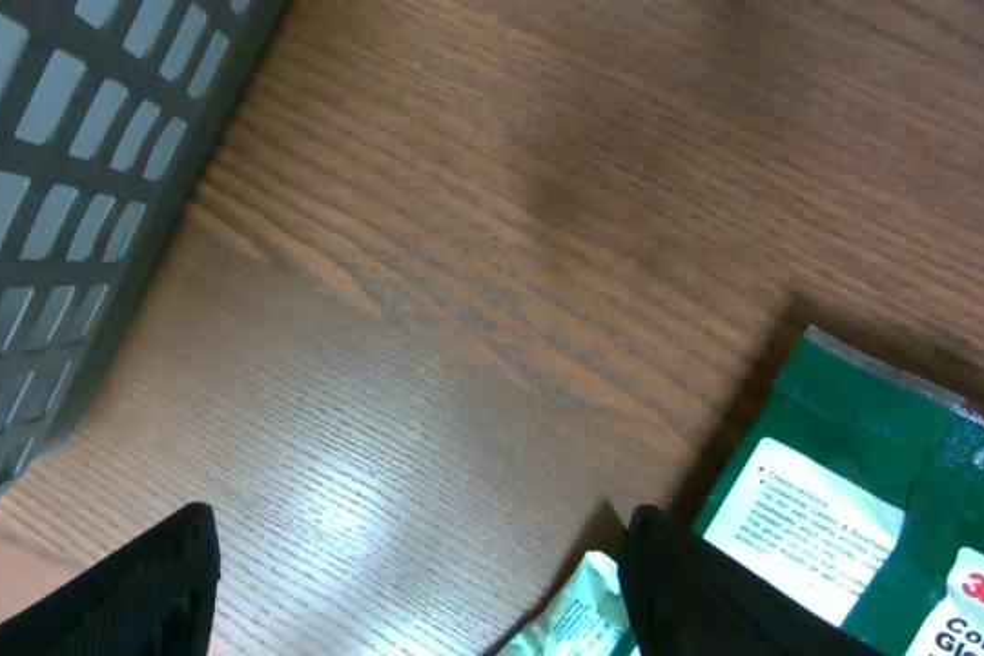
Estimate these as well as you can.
Tell me how much farther the gripper must advance to line up with the green package at <850, 507>.
Options: 4.8 cm | 8.8 cm
8.8 cm

am I lined up on the grey basket at <28, 112> to within 5.1 cm
Options: No | Yes
No

how much left or right till im lined up with the green package at <850, 507>
Options: left: 15.5 cm | right: 15.5 cm
right: 15.5 cm

